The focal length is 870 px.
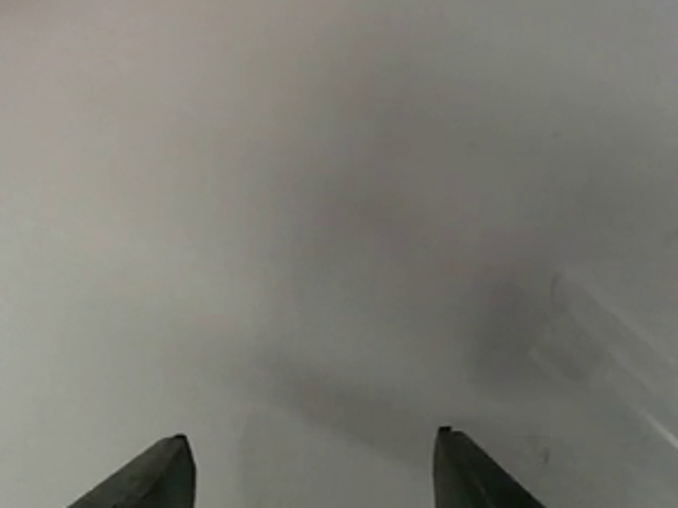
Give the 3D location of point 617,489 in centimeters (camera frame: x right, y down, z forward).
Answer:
(4.9, 4.1, 14.8)

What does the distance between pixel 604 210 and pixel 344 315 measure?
0.05m

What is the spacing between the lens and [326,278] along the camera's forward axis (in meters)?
0.17

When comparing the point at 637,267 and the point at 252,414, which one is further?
the point at 252,414

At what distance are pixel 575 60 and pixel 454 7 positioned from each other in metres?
0.02

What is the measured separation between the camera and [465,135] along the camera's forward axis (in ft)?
0.49

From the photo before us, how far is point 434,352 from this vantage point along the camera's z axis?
15.8 centimetres

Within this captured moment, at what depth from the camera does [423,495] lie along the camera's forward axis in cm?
16.3

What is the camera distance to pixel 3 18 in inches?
7.40

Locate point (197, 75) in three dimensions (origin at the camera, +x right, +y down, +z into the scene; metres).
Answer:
(-0.027, -0.034, 0.171)

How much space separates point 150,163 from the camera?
0.18m

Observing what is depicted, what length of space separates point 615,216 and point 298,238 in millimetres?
58

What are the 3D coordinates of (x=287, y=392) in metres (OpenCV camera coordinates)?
(-0.010, 0.028, 0.172)

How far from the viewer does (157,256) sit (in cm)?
18.0

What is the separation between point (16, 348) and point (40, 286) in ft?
0.06

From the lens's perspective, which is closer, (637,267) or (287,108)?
(637,267)

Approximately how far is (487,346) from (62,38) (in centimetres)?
10.6

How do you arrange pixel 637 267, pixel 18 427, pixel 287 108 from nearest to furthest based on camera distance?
pixel 637 267 → pixel 287 108 → pixel 18 427

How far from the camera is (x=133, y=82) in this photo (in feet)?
0.58

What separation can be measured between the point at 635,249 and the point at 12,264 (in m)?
0.13

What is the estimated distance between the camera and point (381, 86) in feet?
0.51

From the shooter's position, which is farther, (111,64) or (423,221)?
(111,64)

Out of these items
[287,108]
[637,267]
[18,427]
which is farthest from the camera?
[18,427]
